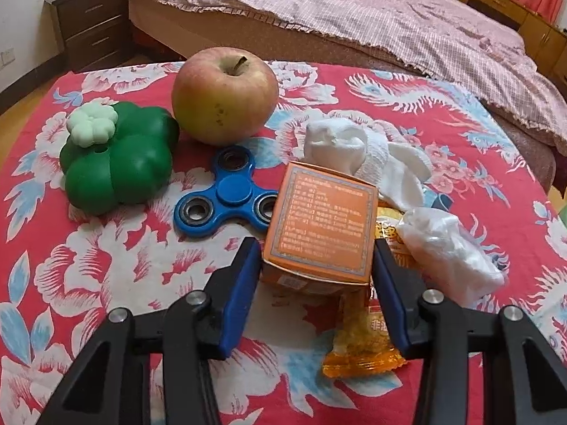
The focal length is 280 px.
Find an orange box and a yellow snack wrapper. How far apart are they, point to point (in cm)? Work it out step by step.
Orange box: at (322, 222), depth ≈ 11.0 cm
Yellow snack wrapper: at (362, 345), depth ≈ 10.9 cm
Offset across the image ≈ 6.2 cm
Depth offset = 11.0 − 10.9 = 0.1 cm
Straight-line distance = √(offset across the image² + depth offset²) = √(6.2² + 0.1²) = 6.2 cm
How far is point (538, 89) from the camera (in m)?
0.54
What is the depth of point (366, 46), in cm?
62.7
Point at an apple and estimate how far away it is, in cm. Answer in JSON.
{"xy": [225, 95], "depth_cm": 15.0}
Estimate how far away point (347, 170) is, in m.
0.16
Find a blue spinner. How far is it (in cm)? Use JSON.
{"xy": [227, 200], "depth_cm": 15.4}
